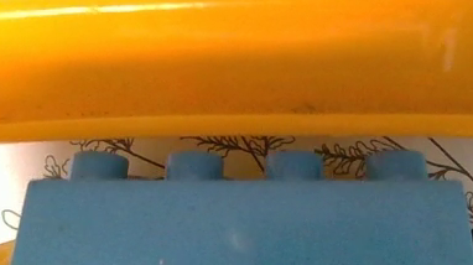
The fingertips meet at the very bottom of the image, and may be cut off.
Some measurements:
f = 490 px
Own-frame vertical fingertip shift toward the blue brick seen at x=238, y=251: up
